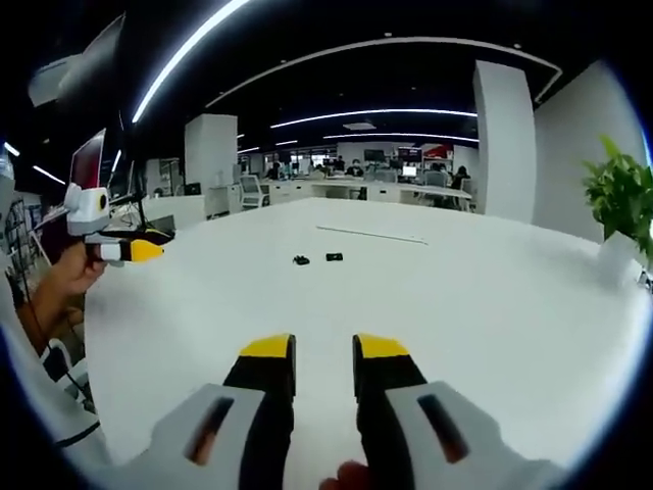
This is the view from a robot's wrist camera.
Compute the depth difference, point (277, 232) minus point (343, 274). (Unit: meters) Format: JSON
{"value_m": 0.22}

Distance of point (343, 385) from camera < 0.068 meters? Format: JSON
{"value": false}

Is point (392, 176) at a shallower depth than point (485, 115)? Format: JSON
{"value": false}

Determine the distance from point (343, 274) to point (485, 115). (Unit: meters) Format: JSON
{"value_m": 3.18}

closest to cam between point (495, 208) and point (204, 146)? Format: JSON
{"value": "point (495, 208)"}

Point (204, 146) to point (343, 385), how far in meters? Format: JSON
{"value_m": 4.98}

